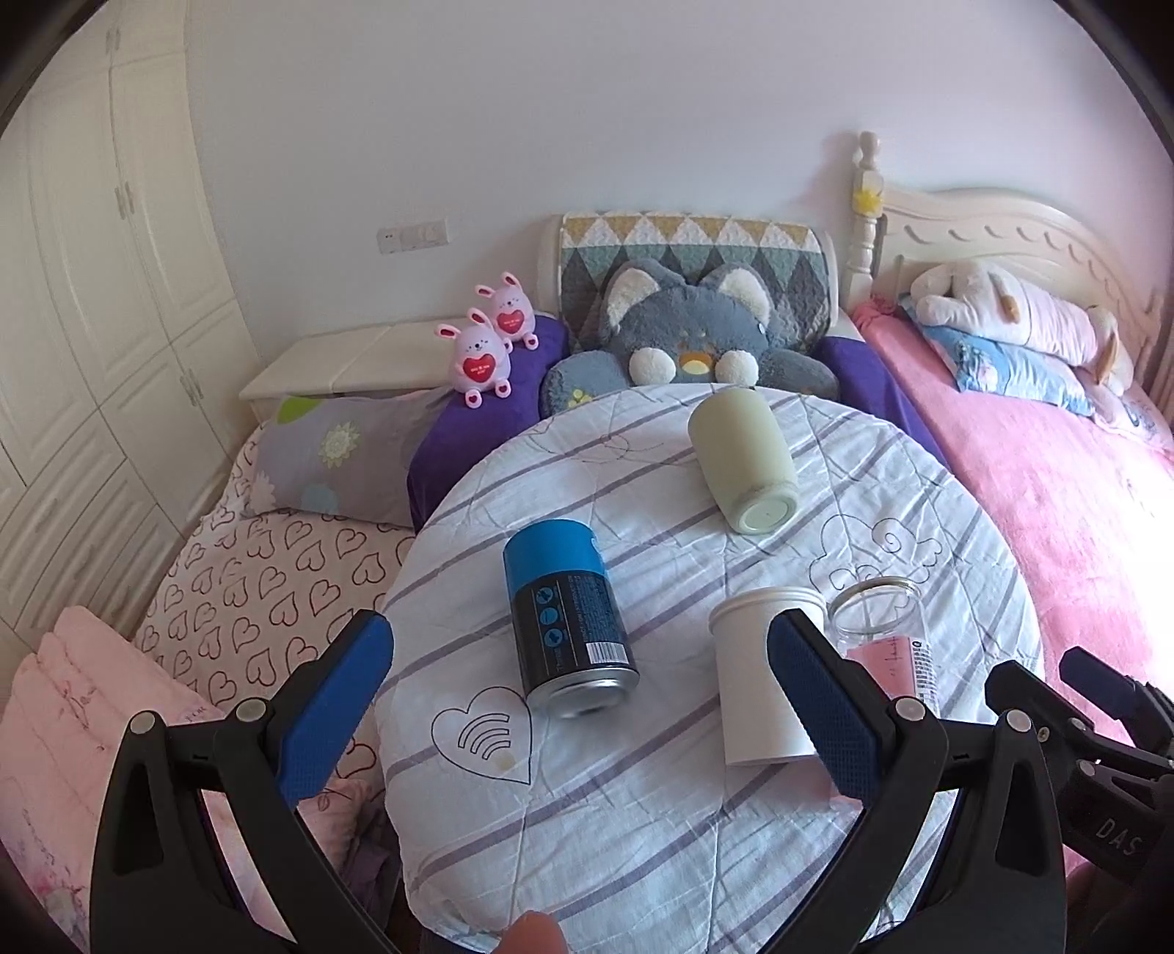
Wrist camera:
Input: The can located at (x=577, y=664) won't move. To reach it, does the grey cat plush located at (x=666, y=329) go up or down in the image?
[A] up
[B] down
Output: B
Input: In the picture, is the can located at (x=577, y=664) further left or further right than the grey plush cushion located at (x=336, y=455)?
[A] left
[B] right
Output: B
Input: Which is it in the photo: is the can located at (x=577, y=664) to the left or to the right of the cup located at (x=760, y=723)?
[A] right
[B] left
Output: B
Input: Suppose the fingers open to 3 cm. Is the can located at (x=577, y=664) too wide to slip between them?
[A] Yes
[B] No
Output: A
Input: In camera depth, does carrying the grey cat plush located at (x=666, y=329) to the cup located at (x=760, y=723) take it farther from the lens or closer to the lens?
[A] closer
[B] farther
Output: A
